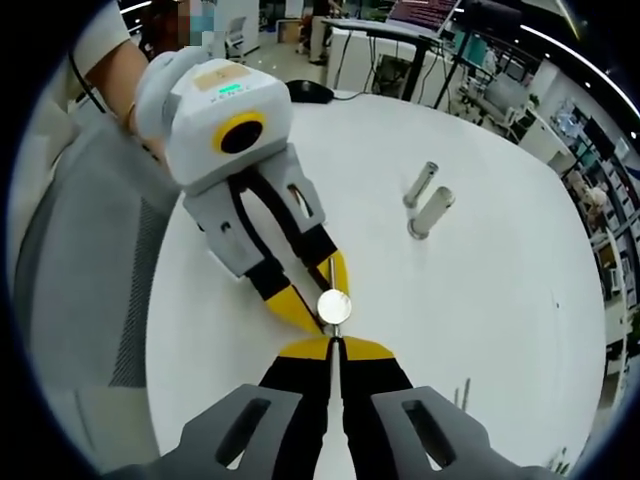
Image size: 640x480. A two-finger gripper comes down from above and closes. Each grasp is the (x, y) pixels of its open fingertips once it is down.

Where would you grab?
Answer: [[407, 178], [435, 191]]

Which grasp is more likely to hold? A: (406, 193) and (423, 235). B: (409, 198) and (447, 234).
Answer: B

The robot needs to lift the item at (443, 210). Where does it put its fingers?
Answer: [[427, 193], [444, 234]]

